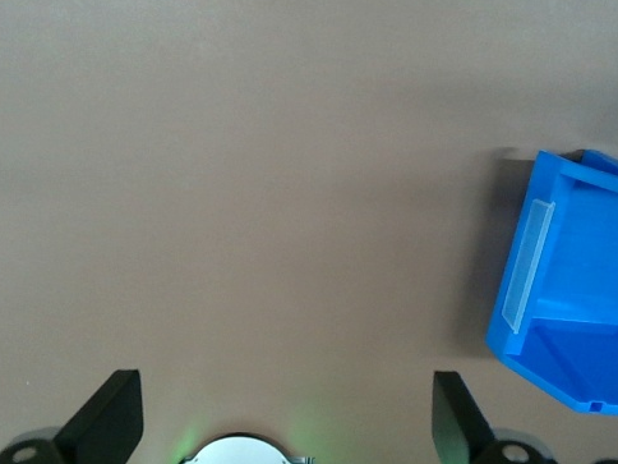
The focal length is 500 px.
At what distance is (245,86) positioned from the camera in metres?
0.518

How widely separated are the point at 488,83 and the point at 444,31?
73mm

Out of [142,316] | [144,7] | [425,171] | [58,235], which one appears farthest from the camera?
[142,316]

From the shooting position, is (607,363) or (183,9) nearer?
(183,9)

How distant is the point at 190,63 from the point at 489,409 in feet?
1.924

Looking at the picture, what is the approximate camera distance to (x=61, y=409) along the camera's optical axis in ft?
2.272

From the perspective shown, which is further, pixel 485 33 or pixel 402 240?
pixel 402 240

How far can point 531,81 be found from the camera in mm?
510

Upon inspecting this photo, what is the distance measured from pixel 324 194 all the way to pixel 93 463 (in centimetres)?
45.7

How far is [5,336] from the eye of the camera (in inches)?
25.40

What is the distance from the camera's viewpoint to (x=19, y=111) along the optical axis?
0.532 m

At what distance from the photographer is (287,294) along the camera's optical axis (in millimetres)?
614

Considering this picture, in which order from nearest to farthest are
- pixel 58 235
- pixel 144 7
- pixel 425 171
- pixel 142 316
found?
pixel 144 7 < pixel 425 171 < pixel 58 235 < pixel 142 316

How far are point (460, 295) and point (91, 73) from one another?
0.492m

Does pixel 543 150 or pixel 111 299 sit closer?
pixel 543 150

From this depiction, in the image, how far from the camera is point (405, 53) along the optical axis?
0.501m

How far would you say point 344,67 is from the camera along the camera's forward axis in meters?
0.508

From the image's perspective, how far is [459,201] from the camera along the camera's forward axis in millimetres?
564

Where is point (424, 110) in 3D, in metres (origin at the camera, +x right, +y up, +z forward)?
(0.124, 0.130, 0.524)

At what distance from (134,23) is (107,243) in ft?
0.826

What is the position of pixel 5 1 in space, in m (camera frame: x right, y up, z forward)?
(-0.303, 0.230, 0.489)

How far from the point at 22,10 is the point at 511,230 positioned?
0.577 m

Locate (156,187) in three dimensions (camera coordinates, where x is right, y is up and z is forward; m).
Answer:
(-0.173, 0.051, 0.563)
